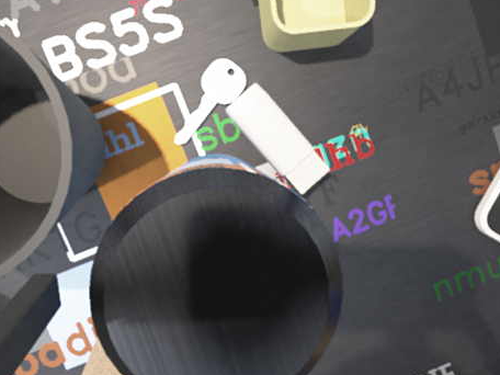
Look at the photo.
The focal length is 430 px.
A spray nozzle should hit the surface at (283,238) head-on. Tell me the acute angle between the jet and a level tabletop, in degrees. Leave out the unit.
90
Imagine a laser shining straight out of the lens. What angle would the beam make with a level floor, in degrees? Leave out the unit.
83
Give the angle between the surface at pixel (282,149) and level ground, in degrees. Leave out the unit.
0
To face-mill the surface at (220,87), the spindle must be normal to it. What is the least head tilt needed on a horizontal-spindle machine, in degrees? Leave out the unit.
90
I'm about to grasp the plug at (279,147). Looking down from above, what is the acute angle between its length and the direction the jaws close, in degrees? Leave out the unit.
48
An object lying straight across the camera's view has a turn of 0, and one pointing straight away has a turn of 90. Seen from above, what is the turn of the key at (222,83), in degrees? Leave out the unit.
52
